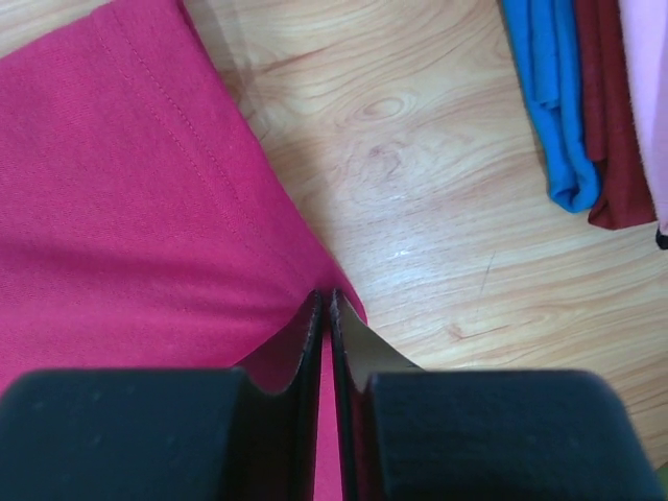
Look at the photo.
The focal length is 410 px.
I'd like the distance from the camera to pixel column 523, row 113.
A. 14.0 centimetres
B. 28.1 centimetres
A.
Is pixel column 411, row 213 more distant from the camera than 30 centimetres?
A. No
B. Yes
A.
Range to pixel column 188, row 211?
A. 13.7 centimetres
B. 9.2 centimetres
A.
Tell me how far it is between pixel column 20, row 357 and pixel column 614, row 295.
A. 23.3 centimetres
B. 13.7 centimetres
A.
